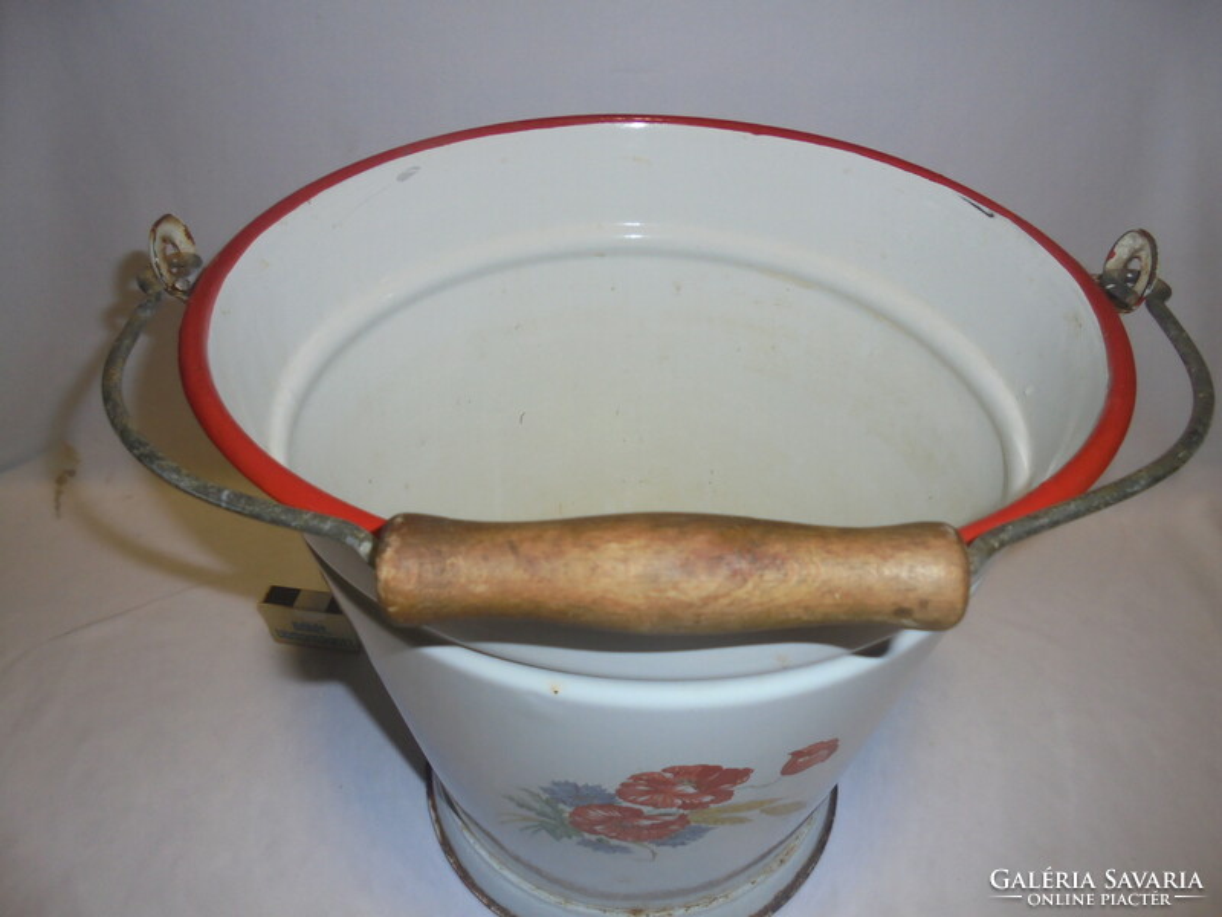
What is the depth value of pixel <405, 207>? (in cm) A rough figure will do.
About 43 cm.
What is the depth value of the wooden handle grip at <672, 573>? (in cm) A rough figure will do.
About 29 cm.
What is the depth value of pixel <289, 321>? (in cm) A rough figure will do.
About 40 cm.
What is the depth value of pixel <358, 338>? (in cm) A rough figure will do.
About 42 cm.
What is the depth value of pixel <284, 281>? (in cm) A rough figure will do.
About 40 cm.
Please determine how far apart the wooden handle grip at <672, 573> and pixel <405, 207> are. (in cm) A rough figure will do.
About 19 cm.
